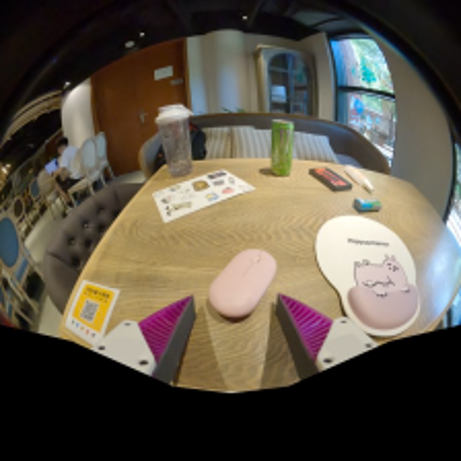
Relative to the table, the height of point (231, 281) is 2.3 cm.
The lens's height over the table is 19.6 cm.
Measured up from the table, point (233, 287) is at 2.3 cm.
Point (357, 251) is 0.0 cm above the table.
